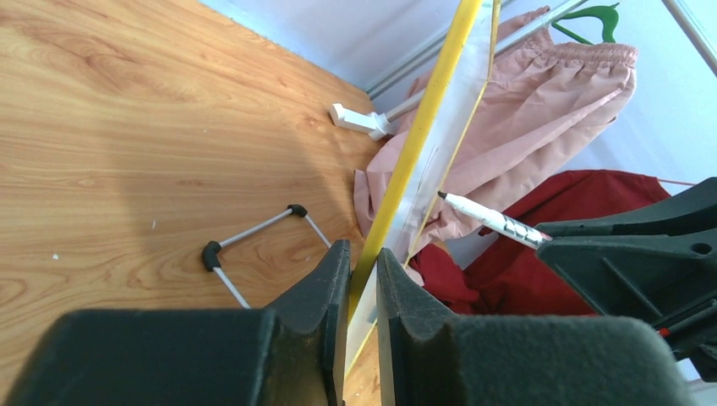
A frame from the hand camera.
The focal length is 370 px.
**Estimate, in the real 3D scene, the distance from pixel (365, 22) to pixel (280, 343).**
approx. 75.7cm

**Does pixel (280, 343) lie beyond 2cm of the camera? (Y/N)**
Y

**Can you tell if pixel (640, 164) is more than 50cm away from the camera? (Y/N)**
Y

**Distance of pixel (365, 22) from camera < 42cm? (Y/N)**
N

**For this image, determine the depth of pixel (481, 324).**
approx. 3.4cm

